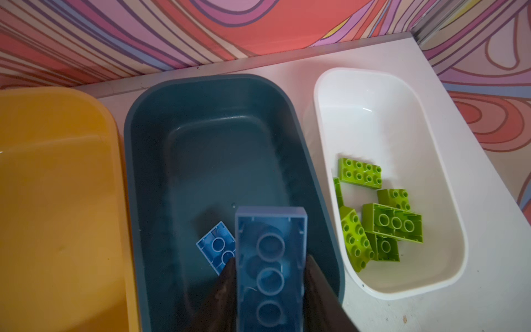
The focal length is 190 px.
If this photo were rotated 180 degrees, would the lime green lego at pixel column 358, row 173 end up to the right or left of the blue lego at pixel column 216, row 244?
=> left
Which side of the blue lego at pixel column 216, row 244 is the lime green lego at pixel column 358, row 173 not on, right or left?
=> left
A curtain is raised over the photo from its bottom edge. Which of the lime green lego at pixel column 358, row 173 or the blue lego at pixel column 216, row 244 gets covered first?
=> the blue lego
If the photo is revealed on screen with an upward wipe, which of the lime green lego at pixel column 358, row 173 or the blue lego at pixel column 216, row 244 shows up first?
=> the blue lego
